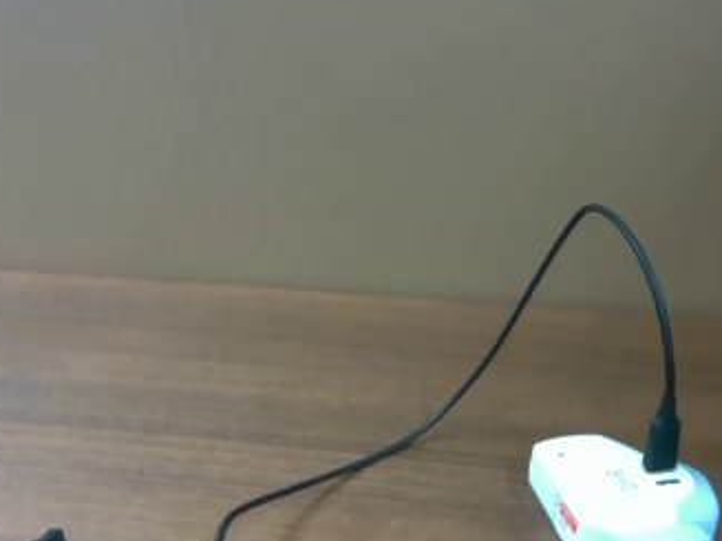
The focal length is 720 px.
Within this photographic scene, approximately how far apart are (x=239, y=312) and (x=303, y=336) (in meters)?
0.069

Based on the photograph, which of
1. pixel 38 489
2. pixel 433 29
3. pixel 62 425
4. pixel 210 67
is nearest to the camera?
pixel 38 489

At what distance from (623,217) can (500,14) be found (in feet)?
0.622

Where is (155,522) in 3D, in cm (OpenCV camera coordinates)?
(-10.3, 12.8, 36.5)

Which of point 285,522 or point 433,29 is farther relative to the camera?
point 433,29

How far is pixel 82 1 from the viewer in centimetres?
58.2

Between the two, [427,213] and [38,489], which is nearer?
[38,489]

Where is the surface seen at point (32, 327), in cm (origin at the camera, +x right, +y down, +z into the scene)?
(-25.2, 4.5, 57.0)

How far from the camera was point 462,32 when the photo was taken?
545mm

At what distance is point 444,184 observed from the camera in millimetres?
592

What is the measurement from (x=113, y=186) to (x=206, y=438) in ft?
0.959

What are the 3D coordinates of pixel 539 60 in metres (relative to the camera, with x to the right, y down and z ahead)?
(0.137, -0.159, 0.544)

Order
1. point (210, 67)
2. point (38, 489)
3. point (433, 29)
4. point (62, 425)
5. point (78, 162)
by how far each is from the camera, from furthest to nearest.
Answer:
1. point (78, 162)
2. point (210, 67)
3. point (433, 29)
4. point (62, 425)
5. point (38, 489)

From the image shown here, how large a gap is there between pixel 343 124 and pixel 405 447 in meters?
0.279

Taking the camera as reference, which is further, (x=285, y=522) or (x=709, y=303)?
(x=709, y=303)

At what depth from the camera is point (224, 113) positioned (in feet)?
1.961

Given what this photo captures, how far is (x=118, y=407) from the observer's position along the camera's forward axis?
1.526 ft

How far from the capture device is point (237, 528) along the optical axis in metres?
0.358

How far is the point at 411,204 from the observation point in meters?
0.603

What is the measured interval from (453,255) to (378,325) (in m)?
0.096

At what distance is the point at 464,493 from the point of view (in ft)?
1.249

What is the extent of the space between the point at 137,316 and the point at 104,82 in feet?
0.625

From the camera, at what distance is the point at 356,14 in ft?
1.812
